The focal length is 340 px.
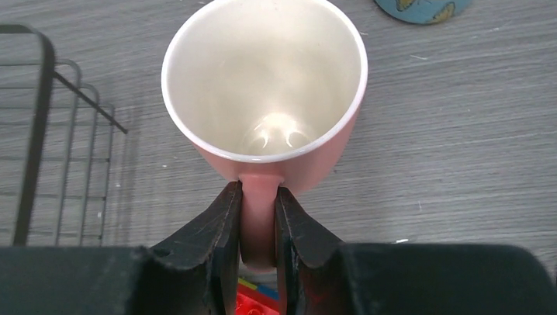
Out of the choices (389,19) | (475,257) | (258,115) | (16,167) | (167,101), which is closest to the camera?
(475,257)

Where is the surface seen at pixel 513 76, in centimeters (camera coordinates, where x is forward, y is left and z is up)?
(25.3, -17.3, 6.0)

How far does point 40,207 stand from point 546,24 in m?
0.436

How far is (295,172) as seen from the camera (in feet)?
0.438

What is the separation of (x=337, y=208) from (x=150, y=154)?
0.161 metres

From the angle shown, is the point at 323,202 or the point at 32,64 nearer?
the point at 323,202

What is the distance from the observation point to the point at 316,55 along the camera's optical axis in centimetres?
15.5

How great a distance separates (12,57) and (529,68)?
451 millimetres

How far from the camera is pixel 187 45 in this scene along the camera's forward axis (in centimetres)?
14.0

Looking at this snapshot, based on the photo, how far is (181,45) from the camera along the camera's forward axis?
0.452 feet

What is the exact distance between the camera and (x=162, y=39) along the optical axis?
296 millimetres

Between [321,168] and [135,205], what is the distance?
19.7cm

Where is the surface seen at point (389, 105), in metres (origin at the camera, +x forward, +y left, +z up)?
(0.262, -0.085, 0.040)

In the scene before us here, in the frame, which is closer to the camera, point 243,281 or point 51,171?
point 243,281

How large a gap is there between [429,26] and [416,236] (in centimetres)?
16.2

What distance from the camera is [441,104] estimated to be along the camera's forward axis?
0.257 meters

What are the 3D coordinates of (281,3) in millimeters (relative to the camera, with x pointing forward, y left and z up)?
(143, -1, 66)

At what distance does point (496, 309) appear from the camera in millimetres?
31

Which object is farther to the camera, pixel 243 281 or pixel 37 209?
pixel 37 209

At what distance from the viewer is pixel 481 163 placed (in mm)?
247

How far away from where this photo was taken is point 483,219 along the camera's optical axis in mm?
242

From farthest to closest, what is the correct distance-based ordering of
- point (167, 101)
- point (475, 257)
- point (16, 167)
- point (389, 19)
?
point (16, 167), point (389, 19), point (167, 101), point (475, 257)

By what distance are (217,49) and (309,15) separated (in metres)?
0.044
